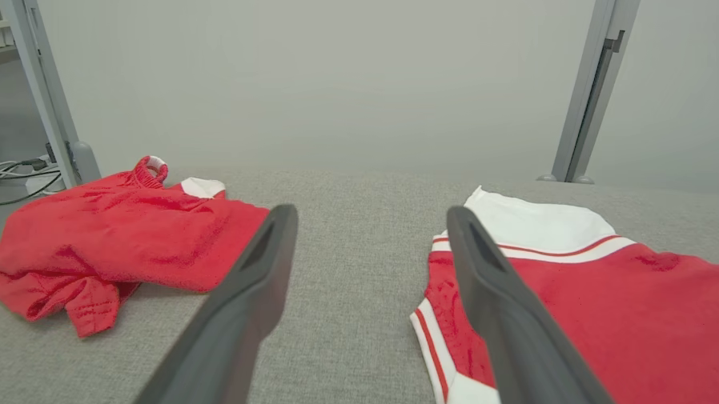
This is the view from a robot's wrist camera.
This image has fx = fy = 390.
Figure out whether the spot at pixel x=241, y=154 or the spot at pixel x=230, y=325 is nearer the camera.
the spot at pixel x=230, y=325
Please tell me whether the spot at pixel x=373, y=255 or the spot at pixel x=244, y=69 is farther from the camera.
the spot at pixel x=244, y=69
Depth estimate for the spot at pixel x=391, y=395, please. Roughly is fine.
21 cm
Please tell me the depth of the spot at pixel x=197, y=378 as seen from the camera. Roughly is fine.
6 cm
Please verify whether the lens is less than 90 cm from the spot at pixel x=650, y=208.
yes
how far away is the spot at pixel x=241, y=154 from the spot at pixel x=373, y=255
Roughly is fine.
57 cm
